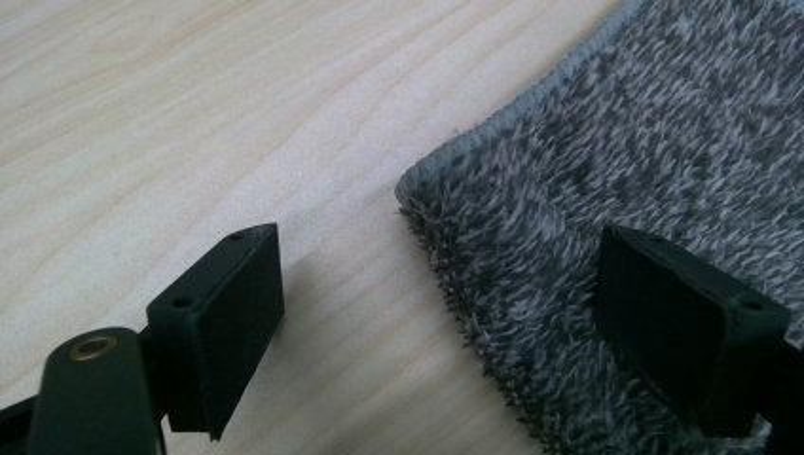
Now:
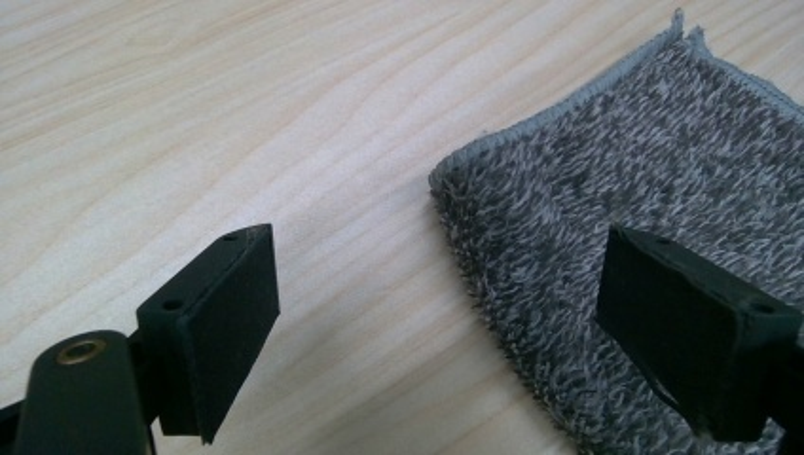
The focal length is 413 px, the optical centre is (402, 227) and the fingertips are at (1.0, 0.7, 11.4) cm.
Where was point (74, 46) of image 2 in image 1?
[31, 57]
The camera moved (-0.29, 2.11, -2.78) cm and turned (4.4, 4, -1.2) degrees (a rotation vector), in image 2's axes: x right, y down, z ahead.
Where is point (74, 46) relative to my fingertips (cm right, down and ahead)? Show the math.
In image 1: (31, 57)
Lens distortion: small
Without the rotation = (31, 57) rotated by (-4.4, -4, 1.2) degrees = (-9, 75)
Disparity in x = -9 − 74 = -83 px
Pixels from centre = -9 − 402 = -411 px
Depth = (focal length × move right − pixels from centre × move ahead) / disparity = (413 × (-0.29) − (-411) × (-2.78)) / (-83) = (-119.77 − 1142.58) / (-83) = -1262.35 / (-83) = 15.2 cm
Right of the camera ≈ -12.2 cm
Down from the camera ≈ -6.8 cm
Offset = (right, down, depth) − fingertips = (-12.2, -6.8, 15.2) − (1.0, 0.7, 11.4) = (-13.2, -7.5, 3.8) cm
Between the fingers? no
